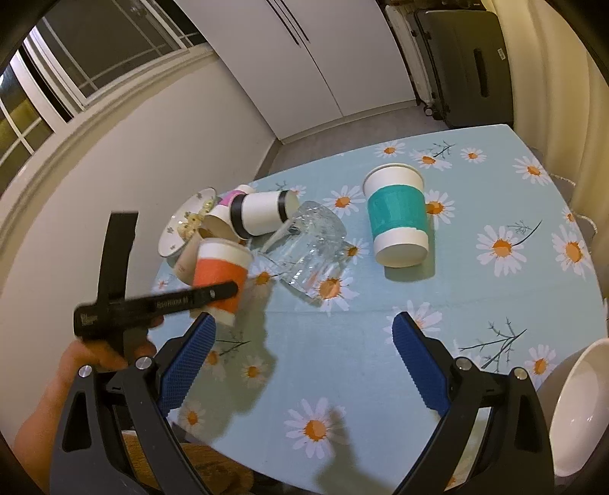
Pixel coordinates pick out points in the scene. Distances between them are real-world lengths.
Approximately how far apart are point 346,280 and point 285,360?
0.115 metres

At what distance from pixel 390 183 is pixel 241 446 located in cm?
33.6

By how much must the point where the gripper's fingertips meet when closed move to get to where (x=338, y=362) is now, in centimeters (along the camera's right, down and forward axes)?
(3.6, 7.3, 8.3)

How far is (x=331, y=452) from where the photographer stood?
6.21 inches

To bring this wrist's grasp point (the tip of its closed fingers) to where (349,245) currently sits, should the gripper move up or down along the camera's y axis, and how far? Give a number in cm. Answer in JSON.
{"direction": "up", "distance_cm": 4.6}

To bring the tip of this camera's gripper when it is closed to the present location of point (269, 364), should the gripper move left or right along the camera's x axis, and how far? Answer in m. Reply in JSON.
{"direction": "left", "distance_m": 0.038}

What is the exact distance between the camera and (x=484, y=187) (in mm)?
228

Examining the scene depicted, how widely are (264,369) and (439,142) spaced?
42.6 centimetres

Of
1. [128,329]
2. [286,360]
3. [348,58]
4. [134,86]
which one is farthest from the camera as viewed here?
[348,58]

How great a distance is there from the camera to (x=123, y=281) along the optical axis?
0.167 meters

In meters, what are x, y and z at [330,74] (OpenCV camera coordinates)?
(0.179, -1.083, 1.112)

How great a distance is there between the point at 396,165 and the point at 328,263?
143 mm

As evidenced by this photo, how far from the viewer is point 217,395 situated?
24.9 cm

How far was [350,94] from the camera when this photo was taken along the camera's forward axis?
47.44 inches

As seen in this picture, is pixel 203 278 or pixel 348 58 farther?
pixel 348 58

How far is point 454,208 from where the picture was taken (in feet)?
0.782

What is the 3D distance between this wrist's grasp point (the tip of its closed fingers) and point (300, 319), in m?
0.140

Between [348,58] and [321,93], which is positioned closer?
[348,58]

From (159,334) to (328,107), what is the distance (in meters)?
1.530

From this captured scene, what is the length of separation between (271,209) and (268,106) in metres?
1.412

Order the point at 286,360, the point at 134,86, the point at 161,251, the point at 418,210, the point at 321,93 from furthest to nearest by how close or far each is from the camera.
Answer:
the point at 321,93, the point at 134,86, the point at 161,251, the point at 286,360, the point at 418,210

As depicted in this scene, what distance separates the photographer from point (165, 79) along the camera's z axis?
75.9cm

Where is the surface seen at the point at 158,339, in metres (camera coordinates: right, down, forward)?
(-0.281, 0.170, 0.372)

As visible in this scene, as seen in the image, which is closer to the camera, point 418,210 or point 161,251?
point 418,210

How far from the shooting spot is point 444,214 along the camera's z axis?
243 mm

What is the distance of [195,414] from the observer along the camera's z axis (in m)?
0.243

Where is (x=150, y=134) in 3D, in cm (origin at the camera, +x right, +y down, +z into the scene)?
(-63.9, -50.1, 74.0)
